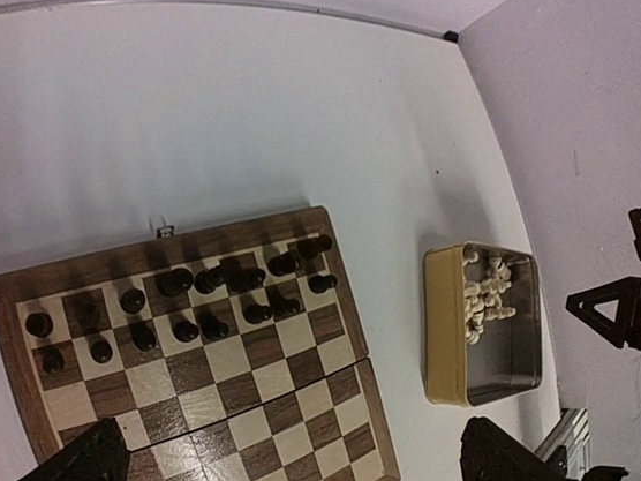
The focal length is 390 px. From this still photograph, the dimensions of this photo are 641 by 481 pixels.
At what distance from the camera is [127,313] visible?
0.250 m

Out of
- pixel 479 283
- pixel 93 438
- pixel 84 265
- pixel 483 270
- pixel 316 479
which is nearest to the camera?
pixel 93 438

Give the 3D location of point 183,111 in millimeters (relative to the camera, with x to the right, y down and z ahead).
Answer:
(-123, -118, 330)

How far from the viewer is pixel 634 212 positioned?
12.74 inches

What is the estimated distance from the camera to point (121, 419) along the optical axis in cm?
22.9

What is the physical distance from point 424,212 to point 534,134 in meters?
0.306

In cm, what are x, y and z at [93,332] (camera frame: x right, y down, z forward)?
(-15.5, 6.4, 23.4)

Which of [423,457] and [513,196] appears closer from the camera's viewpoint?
[423,457]

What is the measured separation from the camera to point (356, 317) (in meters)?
0.350

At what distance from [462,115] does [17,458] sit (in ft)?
2.226

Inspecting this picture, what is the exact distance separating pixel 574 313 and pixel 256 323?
32.0 cm

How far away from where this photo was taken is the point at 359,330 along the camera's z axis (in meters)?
0.348

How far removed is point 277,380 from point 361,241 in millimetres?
170

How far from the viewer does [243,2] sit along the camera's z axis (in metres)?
0.407

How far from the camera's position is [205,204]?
32.4 cm

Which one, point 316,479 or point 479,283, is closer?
point 316,479

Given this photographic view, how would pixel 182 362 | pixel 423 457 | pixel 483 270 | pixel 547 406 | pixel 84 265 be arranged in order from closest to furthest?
pixel 84 265
pixel 182 362
pixel 423 457
pixel 483 270
pixel 547 406

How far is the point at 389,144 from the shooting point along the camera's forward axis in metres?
0.459

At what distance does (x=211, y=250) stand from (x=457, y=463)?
15.40 inches

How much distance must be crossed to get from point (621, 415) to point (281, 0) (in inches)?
34.03

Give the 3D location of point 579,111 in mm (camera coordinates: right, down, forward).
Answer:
(416, -205, 514)

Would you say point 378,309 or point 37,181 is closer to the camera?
point 37,181

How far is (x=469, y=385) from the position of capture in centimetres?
44.9
